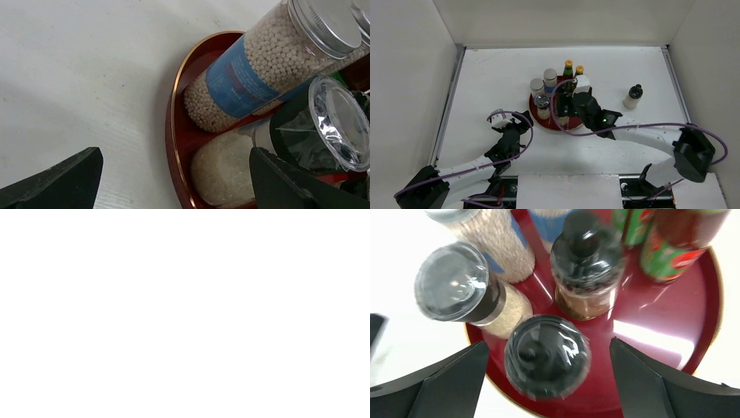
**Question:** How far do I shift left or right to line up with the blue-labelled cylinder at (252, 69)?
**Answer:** Right: 5.6 cm

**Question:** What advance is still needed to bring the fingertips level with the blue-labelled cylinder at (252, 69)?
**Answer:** 9.1 cm

